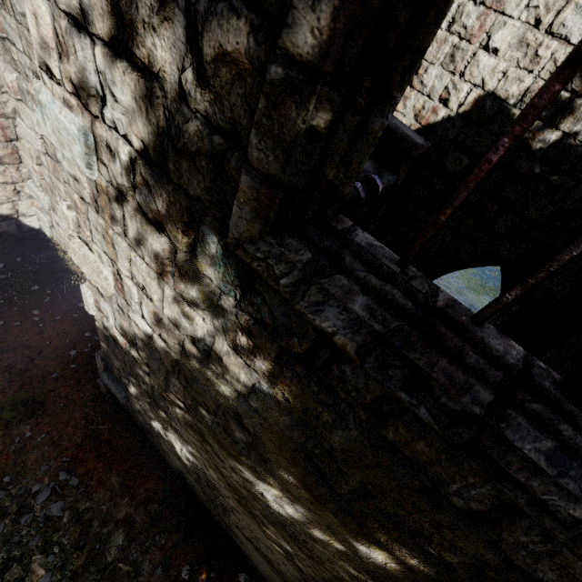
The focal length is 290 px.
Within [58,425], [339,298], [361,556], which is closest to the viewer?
[339,298]

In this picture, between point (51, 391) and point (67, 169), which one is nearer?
point (67, 169)

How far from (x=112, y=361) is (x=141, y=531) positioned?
110 inches

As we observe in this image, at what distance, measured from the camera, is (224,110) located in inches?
46.3

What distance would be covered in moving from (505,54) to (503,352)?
5.68 metres

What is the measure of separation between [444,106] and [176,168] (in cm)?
557

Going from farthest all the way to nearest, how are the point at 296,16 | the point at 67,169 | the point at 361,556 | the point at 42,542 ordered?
the point at 42,542, the point at 67,169, the point at 361,556, the point at 296,16

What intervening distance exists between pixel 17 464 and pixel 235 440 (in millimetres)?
4595

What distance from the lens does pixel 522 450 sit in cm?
101

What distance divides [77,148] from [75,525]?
5.50 metres

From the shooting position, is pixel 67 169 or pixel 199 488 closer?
pixel 67 169

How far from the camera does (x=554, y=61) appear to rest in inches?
165

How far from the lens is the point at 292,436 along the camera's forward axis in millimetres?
2018

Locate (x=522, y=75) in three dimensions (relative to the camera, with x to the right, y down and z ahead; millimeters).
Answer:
(3526, -3291, 4434)

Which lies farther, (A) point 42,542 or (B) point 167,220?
(A) point 42,542

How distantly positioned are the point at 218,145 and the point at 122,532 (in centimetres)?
589

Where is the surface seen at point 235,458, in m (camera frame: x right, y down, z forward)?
(-0.55, 1.67, 2.89)

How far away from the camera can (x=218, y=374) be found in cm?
230

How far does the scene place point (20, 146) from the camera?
21.0 feet

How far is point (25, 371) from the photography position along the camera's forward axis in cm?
561

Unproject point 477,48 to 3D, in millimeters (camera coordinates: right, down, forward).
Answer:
(2950, -3826, 4594)

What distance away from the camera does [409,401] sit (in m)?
1.16

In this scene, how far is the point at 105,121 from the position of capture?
1720mm
